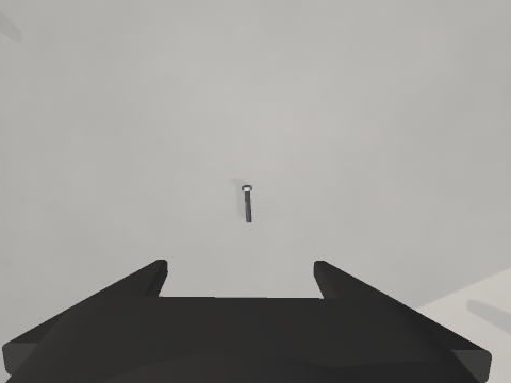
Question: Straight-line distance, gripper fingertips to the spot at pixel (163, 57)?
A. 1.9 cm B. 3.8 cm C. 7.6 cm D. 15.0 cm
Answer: D

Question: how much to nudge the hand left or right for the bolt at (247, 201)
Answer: Right: 0.5 cm

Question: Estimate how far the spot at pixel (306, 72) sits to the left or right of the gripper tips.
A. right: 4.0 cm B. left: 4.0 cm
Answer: A

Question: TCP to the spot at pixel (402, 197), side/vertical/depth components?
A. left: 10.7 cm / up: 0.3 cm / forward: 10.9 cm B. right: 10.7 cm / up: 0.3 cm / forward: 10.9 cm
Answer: B

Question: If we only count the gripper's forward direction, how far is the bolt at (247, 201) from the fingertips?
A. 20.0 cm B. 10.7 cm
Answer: B

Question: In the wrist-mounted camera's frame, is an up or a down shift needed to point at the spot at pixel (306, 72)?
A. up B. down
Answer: A

